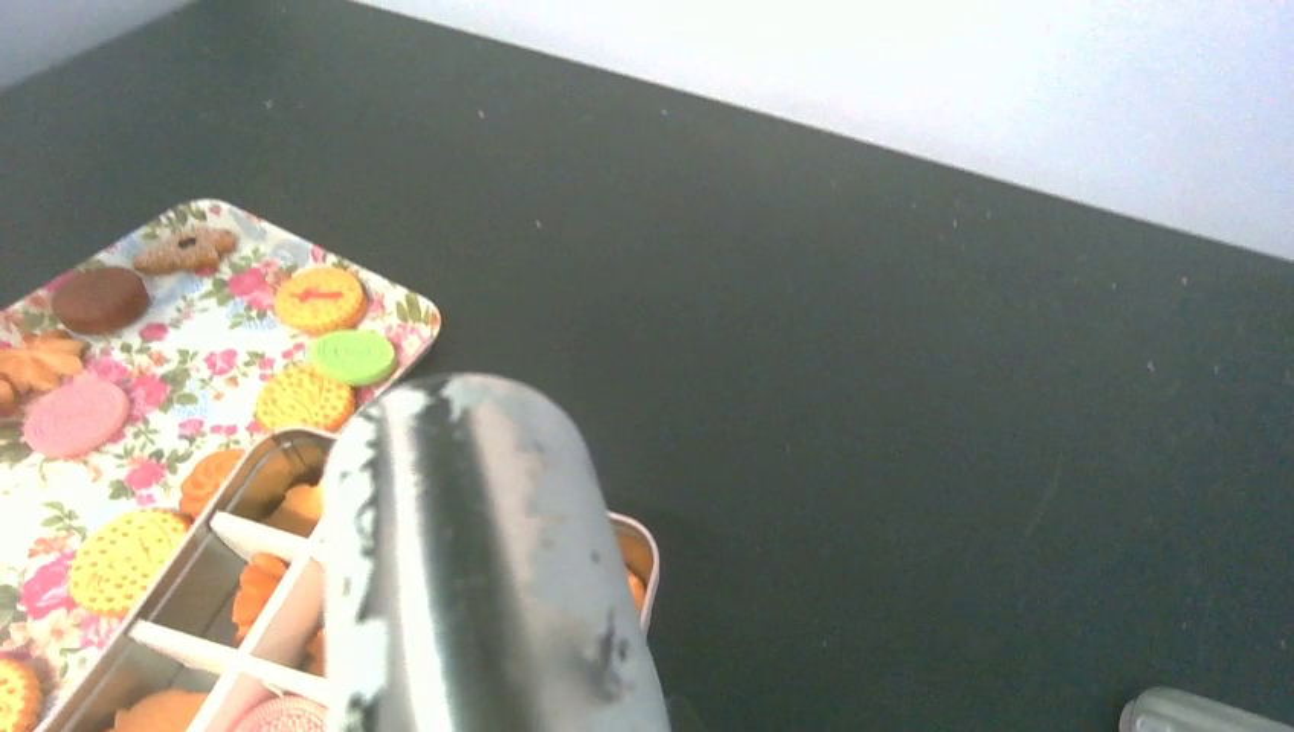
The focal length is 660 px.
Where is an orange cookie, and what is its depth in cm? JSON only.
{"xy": [321, 301], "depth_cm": 38.5}
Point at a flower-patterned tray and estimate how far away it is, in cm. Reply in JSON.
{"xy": [200, 351], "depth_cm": 37.3}
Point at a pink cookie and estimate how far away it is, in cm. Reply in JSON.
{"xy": [78, 415], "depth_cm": 33.7}
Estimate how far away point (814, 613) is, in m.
0.310
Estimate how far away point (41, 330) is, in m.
0.374
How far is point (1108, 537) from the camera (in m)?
0.346
